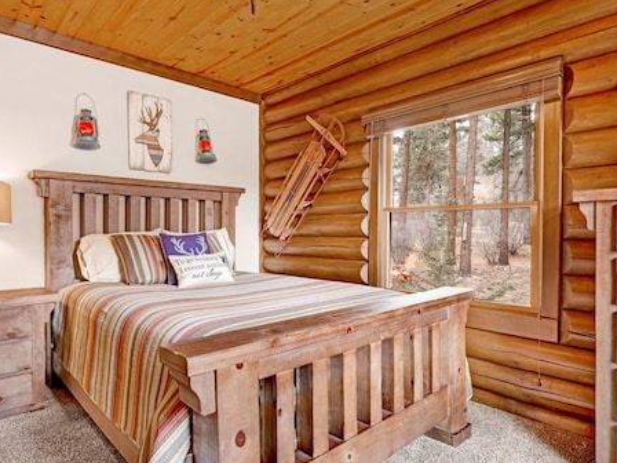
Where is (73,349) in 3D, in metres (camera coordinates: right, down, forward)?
(-1.40, 0.70, 2.25)

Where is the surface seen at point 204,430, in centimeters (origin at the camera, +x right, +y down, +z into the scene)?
(-30, 57, 113)

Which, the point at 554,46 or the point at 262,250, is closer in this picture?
the point at 554,46

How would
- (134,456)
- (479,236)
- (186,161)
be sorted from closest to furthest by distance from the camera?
1. (134,456)
2. (479,236)
3. (186,161)

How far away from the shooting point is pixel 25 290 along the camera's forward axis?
2624 mm

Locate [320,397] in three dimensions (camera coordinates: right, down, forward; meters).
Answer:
(0.04, 0.59, 1.42)

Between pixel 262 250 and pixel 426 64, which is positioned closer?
pixel 426 64

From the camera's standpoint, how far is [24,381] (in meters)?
2.26

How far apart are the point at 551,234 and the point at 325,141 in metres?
1.88

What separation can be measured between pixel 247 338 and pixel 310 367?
13.6 inches

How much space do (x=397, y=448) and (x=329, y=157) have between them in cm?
245

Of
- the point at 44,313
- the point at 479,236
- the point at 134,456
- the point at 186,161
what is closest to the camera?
the point at 134,456

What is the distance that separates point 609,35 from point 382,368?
2.09m

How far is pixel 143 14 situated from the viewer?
8.94 feet

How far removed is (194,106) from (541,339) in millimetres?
3328

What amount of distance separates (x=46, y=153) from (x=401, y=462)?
3081 mm

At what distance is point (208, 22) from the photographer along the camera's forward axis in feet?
9.47

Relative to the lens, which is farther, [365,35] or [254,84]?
[254,84]

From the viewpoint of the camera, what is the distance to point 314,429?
4.57 feet

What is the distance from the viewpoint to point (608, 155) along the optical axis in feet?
7.49

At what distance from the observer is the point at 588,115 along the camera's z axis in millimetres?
2342

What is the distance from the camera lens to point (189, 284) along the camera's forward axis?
2.67 metres

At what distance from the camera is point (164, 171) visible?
355 centimetres
